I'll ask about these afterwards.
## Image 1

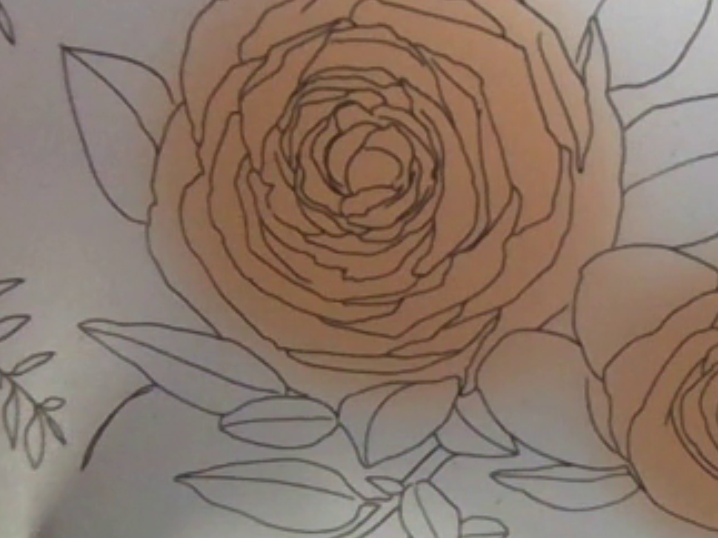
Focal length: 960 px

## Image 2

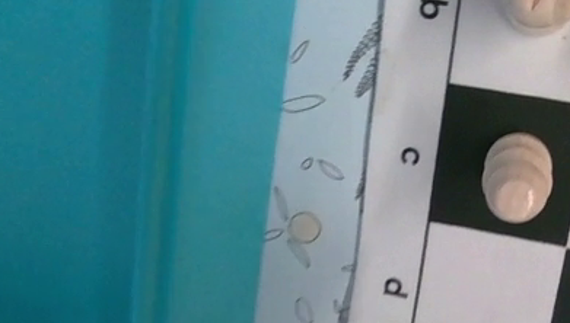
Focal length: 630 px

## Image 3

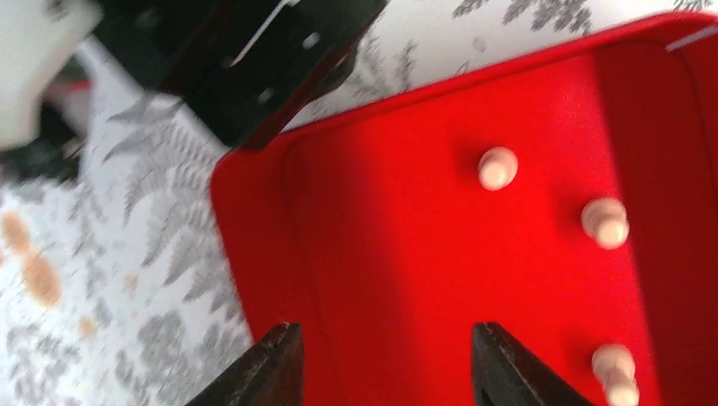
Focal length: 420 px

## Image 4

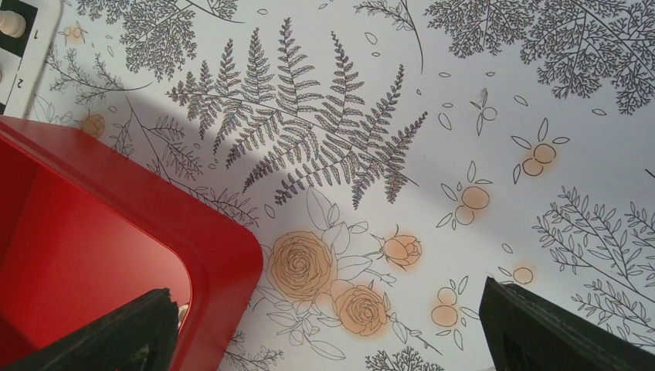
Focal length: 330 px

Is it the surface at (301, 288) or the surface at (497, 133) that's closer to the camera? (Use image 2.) surface at (497, 133)
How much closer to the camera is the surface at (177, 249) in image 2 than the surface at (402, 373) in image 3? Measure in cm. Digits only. 8.3
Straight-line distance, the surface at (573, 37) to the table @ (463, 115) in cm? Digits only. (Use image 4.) 5.9
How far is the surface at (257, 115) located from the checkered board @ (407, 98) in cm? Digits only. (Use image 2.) 3.8
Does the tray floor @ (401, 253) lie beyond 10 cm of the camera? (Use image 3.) yes
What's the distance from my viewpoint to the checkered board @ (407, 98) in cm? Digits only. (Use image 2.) 16.3
